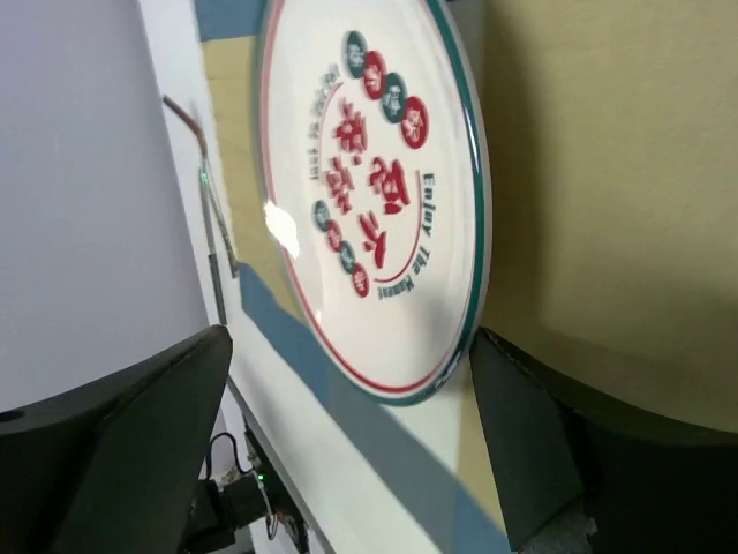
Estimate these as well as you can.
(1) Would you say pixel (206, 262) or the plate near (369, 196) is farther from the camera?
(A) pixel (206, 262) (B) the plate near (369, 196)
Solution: A
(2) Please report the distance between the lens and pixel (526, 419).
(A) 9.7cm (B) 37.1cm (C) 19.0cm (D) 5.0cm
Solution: A
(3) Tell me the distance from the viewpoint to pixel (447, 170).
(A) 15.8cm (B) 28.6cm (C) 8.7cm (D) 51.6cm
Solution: A
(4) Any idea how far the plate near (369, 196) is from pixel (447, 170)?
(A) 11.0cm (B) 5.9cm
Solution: B
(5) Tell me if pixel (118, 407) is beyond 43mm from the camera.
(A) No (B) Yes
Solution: B
